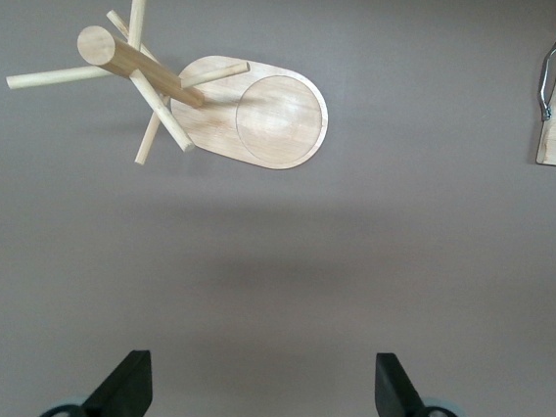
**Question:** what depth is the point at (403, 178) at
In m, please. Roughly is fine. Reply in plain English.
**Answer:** 0.54 metres, roughly.

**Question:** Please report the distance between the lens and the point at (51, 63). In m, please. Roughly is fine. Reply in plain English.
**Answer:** It's 0.52 metres away.

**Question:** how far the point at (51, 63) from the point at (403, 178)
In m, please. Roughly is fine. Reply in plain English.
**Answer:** Approximately 0.51 metres.

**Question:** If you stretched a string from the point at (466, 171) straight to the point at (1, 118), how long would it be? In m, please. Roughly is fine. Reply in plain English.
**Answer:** Looks like 0.66 metres.

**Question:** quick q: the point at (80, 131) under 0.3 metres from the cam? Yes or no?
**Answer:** No

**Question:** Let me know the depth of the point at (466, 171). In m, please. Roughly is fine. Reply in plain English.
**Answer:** The point at (466, 171) sits about 0.54 metres away.

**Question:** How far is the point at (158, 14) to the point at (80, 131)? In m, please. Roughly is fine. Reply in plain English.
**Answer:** My estimate is 0.19 metres.

